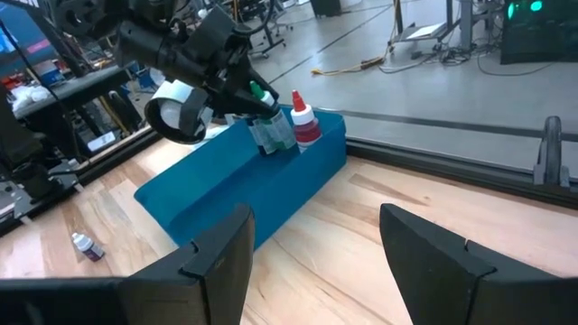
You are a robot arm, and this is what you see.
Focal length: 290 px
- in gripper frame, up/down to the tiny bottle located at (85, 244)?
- Down: 18.8 cm.
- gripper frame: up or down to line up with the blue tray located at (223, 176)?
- Down.
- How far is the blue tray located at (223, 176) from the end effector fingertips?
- 38.6 cm.
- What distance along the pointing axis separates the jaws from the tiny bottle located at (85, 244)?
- 24.0 cm.
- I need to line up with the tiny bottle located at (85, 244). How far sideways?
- Left: 29.3 cm.
